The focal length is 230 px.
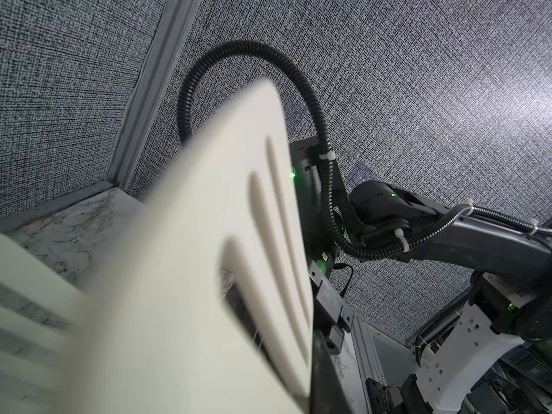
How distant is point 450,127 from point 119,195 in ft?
2.523

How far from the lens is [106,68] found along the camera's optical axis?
1.431 ft

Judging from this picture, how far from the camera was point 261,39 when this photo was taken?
0.490 metres

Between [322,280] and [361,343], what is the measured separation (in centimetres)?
59.5

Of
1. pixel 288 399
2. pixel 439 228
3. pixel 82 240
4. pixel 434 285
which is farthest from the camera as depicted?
pixel 434 285

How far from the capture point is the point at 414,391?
0.440m

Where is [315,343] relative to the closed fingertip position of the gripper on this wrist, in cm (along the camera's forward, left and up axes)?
(-1.1, -0.6, 0.7)

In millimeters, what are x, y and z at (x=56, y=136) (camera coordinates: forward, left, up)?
(425, 359, 108)

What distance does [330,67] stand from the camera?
49.1cm

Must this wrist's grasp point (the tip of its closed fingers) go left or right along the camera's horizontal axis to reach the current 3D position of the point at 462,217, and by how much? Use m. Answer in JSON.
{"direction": "right", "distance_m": 0.192}

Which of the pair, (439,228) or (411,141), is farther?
(411,141)

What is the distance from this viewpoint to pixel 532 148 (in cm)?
49.7

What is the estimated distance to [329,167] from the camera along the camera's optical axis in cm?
20.7

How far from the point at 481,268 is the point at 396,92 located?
38.8 cm

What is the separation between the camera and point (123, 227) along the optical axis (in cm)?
49.5

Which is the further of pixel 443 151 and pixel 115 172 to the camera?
pixel 115 172

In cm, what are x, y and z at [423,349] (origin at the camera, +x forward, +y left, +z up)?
(72.0, -49.6, -44.7)

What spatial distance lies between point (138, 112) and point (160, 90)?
0.223 ft

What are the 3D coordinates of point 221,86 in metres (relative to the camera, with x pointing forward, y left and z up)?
(0.530, 0.116, 0.248)

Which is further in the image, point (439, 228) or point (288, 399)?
point (439, 228)

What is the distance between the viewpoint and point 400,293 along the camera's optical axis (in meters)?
0.669

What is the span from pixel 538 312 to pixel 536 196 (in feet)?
1.499

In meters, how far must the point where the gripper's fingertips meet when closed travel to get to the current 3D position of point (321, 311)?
0.068

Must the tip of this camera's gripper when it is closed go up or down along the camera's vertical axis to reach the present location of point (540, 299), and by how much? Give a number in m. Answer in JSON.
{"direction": "down", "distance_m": 0.060}

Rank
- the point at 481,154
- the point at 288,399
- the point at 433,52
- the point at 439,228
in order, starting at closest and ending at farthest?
the point at 288,399, the point at 439,228, the point at 433,52, the point at 481,154

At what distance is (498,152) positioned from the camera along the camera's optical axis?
510 mm

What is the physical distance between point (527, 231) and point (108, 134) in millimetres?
739
